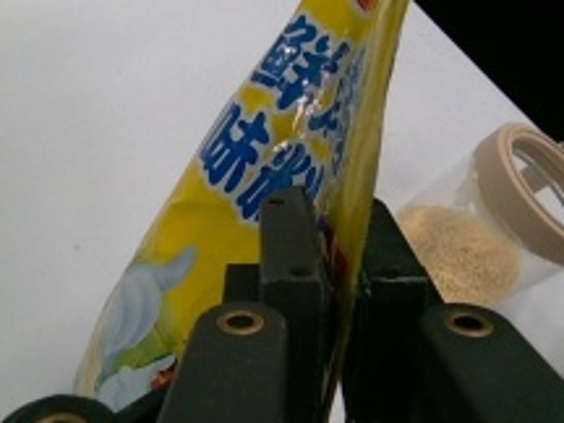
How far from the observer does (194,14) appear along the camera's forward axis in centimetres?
37.0

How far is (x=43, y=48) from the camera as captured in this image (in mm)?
285

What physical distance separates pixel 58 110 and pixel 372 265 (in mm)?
227

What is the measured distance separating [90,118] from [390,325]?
9.17 inches

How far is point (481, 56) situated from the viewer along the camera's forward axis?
0.701 meters

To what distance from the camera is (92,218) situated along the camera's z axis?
0.246 meters

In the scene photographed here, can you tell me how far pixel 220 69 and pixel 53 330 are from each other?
0.201m

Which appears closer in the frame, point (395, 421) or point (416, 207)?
point (395, 421)

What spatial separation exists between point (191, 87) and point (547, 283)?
29.1cm

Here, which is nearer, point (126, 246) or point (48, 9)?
point (126, 246)

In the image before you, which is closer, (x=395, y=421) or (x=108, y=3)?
(x=395, y=421)

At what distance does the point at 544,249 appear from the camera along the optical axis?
274 mm

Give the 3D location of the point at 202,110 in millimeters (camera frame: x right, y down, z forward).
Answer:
(-46, -57, 323)

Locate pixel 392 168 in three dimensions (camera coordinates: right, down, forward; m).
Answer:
(0.076, -0.029, 0.396)

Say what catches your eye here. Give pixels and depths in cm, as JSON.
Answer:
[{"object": "jar", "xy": [505, 220], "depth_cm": 27.7}]

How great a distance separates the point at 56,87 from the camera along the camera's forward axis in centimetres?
27.5

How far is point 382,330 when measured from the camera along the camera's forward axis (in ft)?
0.262

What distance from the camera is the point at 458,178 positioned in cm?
30.2
